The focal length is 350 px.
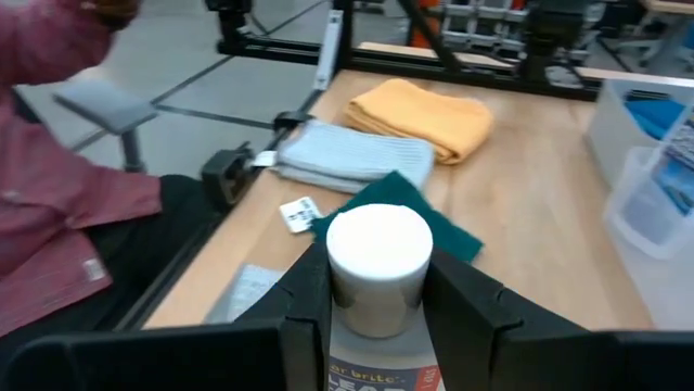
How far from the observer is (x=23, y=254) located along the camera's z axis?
17.52 inches

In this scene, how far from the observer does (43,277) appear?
448 millimetres

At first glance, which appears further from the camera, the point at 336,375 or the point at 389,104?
the point at 389,104

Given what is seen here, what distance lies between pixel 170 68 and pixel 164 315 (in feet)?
10.35

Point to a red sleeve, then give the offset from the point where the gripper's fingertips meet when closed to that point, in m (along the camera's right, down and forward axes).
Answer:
[54,163], offset (-0.443, -0.070, 0.404)

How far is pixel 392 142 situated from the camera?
45.6 centimetres

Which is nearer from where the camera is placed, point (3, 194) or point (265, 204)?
point (265, 204)

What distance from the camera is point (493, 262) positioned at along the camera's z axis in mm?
336

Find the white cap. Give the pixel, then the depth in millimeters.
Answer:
[378, 325], 89 millimeters

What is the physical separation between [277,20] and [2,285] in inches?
147.84

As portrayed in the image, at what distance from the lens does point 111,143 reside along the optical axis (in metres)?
1.92

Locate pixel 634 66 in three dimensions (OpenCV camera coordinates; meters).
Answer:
(2.495, -1.146, 3.026)

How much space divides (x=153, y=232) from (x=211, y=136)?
1.66m

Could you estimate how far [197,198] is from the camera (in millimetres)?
653

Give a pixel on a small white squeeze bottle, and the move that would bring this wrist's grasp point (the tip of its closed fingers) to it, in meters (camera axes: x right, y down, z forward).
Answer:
[378, 255], offset (-0.003, -0.005, -0.028)

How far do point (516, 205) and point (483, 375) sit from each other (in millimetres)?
379

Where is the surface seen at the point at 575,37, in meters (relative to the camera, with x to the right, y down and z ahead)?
(0.371, -0.263, 0.568)

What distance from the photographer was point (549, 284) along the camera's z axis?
0.32 metres

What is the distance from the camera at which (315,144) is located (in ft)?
1.45

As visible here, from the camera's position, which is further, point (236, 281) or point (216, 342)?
point (236, 281)
